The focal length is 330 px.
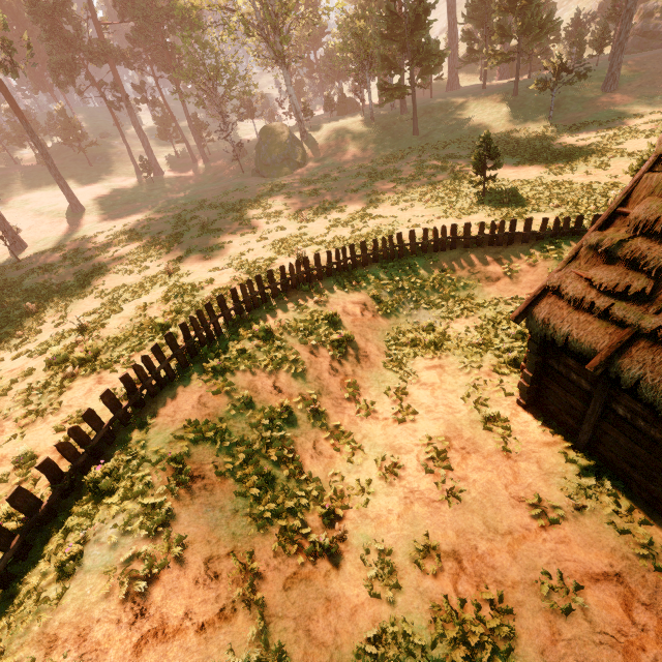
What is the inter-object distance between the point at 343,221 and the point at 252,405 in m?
16.2

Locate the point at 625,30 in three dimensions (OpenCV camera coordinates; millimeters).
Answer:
(25144, -25674, 28281)

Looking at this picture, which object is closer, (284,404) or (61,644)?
(61,644)

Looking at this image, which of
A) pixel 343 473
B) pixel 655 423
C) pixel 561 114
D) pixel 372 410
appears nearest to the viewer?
pixel 655 423

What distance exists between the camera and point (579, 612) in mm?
6211

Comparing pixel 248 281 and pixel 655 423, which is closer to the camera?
pixel 655 423

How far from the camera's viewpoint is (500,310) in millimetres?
13609

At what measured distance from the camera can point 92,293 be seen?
66.7 ft

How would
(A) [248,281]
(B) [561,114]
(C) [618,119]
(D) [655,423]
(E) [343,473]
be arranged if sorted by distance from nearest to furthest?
(D) [655,423] < (E) [343,473] < (A) [248,281] < (C) [618,119] < (B) [561,114]

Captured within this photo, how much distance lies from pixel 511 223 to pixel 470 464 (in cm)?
1119

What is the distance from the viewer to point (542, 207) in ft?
57.8

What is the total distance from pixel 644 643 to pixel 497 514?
9.15ft

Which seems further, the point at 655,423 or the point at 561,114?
the point at 561,114

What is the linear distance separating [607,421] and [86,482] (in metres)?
11.6

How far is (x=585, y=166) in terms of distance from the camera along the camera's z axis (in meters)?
20.9

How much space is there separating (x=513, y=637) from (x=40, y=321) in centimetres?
2404

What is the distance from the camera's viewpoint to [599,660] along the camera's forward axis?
225 inches

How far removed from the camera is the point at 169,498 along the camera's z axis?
7.10m

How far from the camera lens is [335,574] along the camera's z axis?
736 centimetres

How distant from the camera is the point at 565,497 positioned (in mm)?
7785

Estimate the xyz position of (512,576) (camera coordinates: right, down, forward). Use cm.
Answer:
(375, 507, 683)

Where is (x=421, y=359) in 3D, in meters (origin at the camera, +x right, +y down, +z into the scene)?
(3.38, 1.06, 12.38)

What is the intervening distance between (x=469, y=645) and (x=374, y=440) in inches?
190
